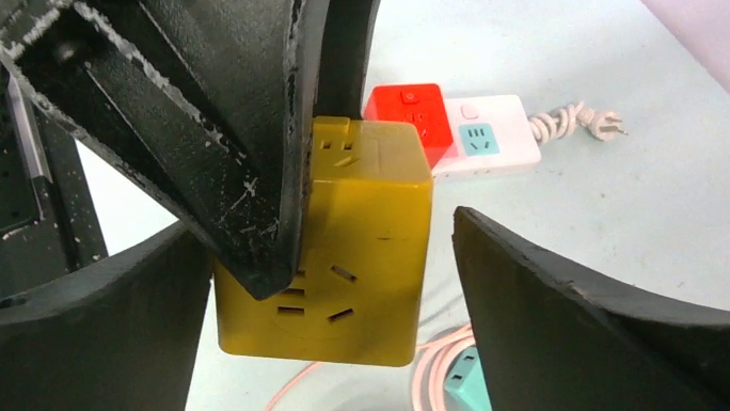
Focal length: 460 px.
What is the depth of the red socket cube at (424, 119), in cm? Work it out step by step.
True size ≈ 7.4 cm
Edges: (380, 86), (453, 141)
Size in the image = √((453 - 380)² + (141 - 86)²) = 91 px
Distance = focal length × true size / size in the image = 460 × 7.4 / 91 = 37.4 cm
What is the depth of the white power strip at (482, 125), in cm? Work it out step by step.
True size ≈ 8.1 cm
Edges: (480, 97), (487, 176)
Size in the image = √((487 - 480)² + (176 - 97)²) = 79 px
Distance = focal length × true size / size in the image = 460 × 8.1 / 79 = 47.2 cm
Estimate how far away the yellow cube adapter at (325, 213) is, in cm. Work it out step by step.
True size ≈ 7.0 cm
Edges: (312, 360), (334, 117)
Size in the image = √((334 - 312)² + (360 - 117)²) = 244 px
Distance = focal length × true size / size in the image = 460 × 7.0 / 244 = 13.2 cm
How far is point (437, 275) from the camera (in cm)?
40.8
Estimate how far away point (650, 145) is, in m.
0.500
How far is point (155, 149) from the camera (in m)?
0.100
